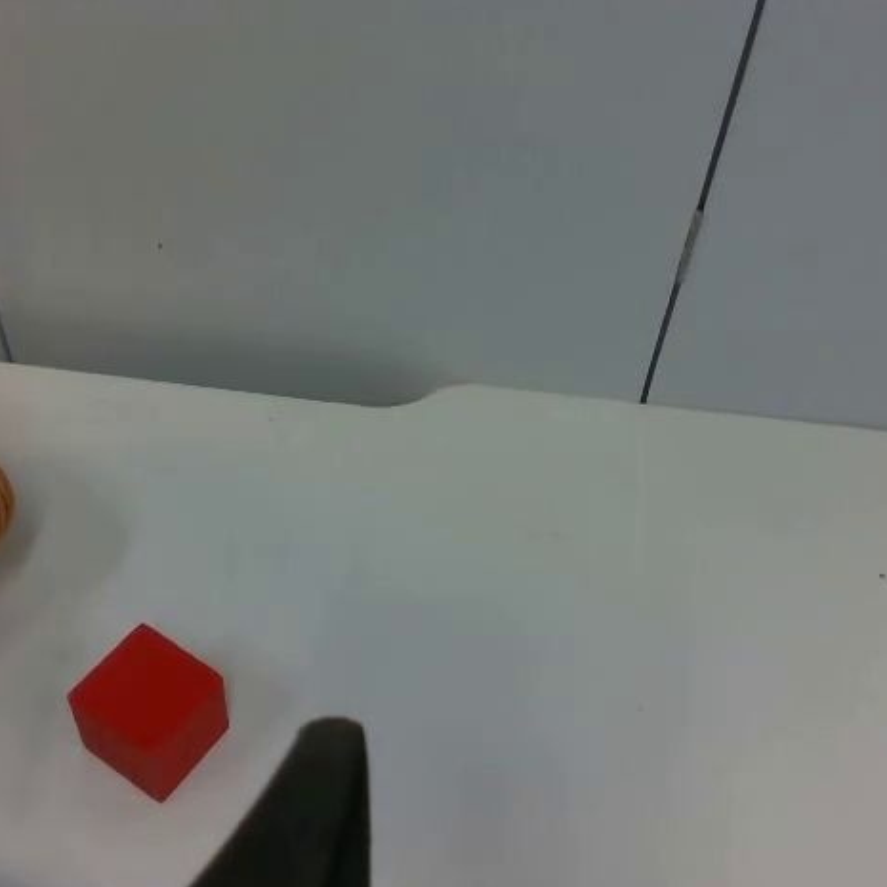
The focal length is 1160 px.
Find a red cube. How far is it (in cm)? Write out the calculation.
Pixel: (147, 708)
Edges: (100, 664), (203, 755)
Apparent span = √((203 - 100)² + (755 - 664)²) = 137 px
Actual span ≈ 6.4 cm
Distance = focal length · actual span / apparent span = 1160 · 6.4 / 137 = 54.2 cm
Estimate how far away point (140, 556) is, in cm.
62.4
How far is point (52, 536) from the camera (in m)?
0.63
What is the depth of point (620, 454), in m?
0.69
